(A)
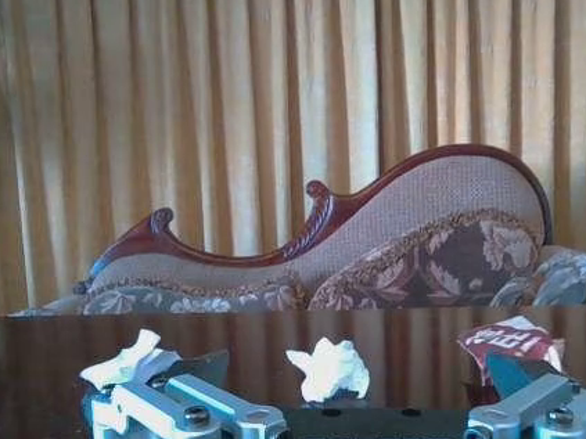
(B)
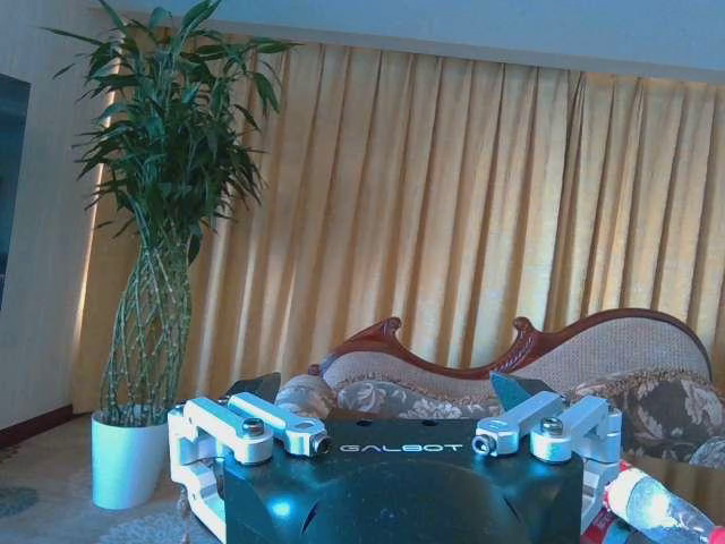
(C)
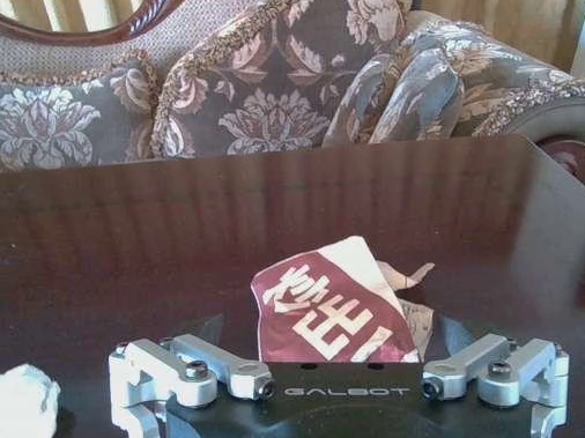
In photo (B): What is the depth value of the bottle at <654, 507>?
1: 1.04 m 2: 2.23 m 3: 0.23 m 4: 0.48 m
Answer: 4: 0.48 m
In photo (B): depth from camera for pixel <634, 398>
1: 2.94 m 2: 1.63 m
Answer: 2: 1.63 m
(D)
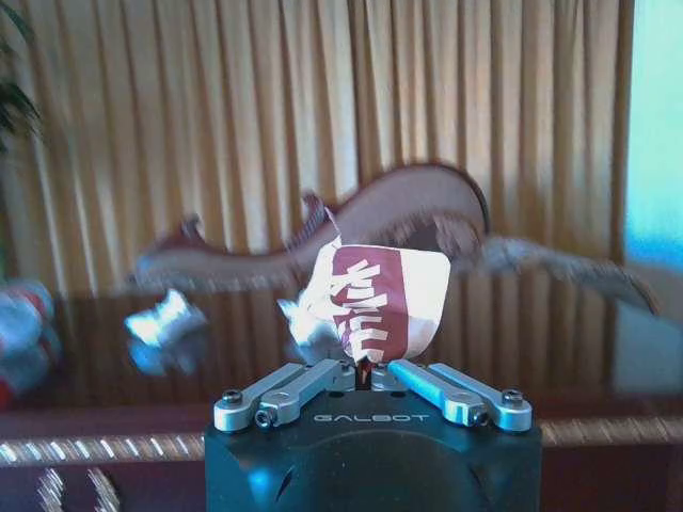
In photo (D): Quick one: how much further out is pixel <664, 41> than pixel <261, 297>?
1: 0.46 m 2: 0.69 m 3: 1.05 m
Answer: 3: 1.05 m
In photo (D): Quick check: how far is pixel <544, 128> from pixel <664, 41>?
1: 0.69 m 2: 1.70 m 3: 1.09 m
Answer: 1: 0.69 m
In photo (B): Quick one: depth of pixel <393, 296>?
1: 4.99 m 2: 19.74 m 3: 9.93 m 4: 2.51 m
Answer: 4: 2.51 m
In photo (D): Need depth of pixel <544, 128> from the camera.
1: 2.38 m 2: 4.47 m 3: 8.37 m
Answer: 1: 2.38 m
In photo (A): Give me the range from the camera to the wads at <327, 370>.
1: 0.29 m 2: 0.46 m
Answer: 2: 0.46 m
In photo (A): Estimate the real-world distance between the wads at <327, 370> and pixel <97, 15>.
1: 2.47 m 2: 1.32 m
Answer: 1: 2.47 m
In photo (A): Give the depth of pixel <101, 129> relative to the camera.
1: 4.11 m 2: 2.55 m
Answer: 2: 2.55 m
